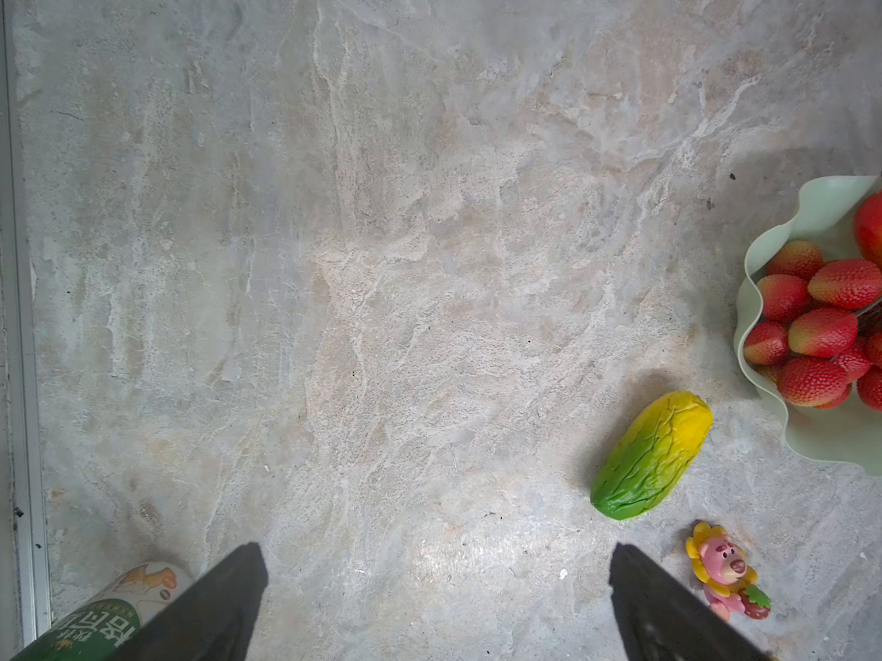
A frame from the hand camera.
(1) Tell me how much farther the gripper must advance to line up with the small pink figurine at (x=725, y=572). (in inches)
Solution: Roughly 5.5 in.
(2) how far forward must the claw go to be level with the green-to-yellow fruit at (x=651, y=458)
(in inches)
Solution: Roughly 6.6 in.
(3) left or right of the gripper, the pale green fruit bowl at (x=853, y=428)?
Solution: Right.
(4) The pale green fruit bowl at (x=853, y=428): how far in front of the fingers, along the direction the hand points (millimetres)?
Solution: Roughly 192 mm.
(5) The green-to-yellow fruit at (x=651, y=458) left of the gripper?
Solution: No.
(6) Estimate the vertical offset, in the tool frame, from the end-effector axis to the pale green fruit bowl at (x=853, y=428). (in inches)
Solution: Down 4.6 in.
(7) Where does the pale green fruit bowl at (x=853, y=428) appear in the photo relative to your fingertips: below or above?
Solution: Above.
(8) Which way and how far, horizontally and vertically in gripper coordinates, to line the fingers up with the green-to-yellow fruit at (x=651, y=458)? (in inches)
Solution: Right 6.9 in, down 4.9 in.
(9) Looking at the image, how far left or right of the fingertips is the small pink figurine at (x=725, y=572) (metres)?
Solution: Right 0.251 m.
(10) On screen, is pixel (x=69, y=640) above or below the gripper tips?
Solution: Below.
